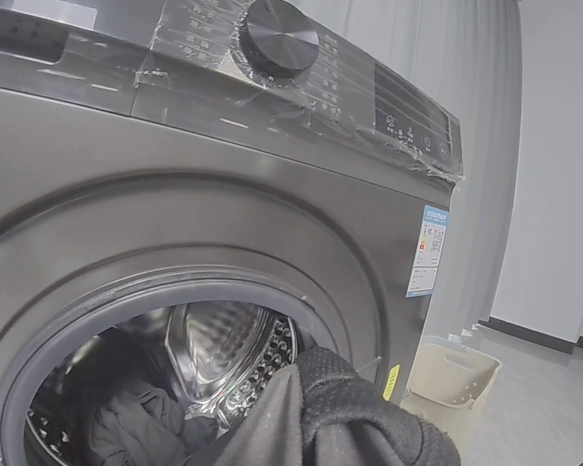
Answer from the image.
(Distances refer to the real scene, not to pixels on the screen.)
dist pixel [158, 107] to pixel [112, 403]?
41.7 cm
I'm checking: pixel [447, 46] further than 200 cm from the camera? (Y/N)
N
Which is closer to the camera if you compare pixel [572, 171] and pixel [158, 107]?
pixel [158, 107]
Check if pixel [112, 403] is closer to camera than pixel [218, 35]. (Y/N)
N
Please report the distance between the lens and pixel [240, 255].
22.7 cm
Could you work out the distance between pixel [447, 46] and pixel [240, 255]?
156.3 cm
